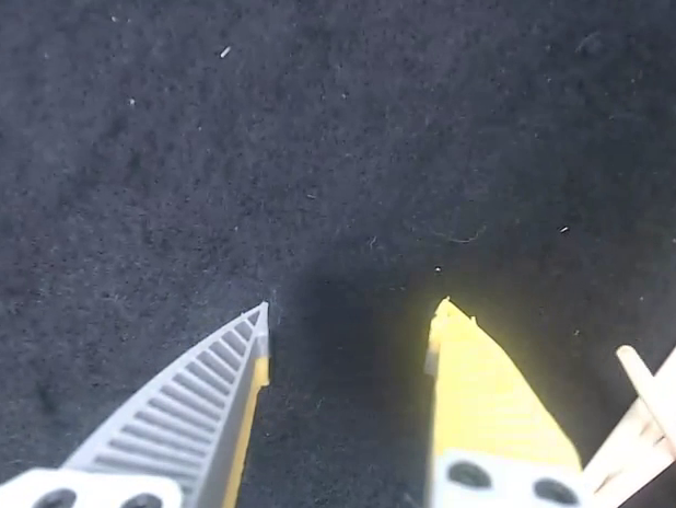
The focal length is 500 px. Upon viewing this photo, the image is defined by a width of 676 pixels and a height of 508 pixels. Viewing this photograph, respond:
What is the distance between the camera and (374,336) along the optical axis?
142 millimetres

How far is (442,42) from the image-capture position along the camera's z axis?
4.80 inches

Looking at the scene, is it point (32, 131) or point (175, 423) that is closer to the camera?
point (175, 423)

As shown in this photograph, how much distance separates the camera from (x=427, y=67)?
123 millimetres

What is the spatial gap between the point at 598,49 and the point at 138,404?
0.131 m

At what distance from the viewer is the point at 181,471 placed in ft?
0.254

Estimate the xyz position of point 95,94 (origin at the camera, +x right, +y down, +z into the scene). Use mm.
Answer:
(-61, -40, 123)

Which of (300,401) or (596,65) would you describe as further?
(300,401)

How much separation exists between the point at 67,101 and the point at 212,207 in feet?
0.145

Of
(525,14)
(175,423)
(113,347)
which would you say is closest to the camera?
(175,423)

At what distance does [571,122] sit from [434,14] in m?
0.044

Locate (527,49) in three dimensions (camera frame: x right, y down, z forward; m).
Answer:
(0.047, -0.050, 0.123)

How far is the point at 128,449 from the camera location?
8.1cm

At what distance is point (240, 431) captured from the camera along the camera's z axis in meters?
0.098

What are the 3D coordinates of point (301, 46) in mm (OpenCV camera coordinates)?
(-9, -51, 121)

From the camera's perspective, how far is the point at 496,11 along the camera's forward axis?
4.75 inches

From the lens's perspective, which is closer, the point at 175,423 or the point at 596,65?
the point at 175,423

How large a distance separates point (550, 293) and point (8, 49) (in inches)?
6.09

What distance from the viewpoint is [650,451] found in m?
0.143

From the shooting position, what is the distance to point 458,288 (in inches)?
5.47

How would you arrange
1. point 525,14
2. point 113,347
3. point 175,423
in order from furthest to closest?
point 113,347 > point 525,14 > point 175,423

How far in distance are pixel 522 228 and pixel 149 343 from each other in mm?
108

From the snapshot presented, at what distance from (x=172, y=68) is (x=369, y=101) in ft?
0.162
